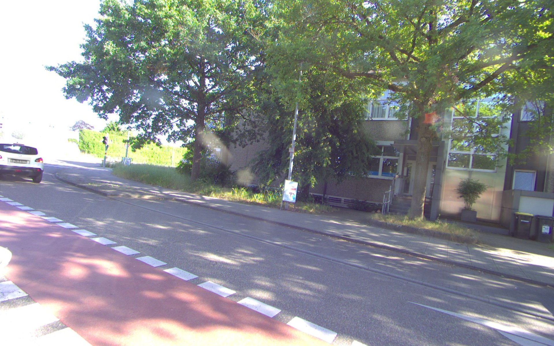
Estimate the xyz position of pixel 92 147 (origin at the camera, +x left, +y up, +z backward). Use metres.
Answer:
(39.56, 6.75, -60.63)

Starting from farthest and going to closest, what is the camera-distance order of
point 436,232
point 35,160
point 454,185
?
point 454,185 → point 35,160 → point 436,232

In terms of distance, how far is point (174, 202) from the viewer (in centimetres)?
1141

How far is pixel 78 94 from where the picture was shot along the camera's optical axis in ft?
45.2

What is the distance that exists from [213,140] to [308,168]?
11.6 metres

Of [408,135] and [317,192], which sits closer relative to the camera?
[408,135]

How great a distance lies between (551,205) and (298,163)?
10.8 metres

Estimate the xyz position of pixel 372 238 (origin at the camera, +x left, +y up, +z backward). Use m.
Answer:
(-2.77, -1.65, -8.39)

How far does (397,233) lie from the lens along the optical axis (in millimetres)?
9448

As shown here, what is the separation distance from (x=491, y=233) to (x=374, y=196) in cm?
720

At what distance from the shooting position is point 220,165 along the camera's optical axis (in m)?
18.4

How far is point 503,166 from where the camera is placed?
1295 cm

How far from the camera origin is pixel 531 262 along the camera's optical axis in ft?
25.0

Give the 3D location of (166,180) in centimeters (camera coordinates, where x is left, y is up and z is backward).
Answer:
(634, 4, -1614)

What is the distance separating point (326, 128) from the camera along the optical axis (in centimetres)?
1431

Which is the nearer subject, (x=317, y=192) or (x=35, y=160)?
(x=35, y=160)

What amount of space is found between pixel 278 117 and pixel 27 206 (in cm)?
911

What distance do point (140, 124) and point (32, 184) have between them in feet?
28.8

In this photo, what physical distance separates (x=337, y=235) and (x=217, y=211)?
182 inches

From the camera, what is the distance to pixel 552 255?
8901mm

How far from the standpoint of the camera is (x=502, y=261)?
733cm

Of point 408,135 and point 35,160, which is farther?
point 408,135

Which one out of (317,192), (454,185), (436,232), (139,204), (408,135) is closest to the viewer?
(436,232)
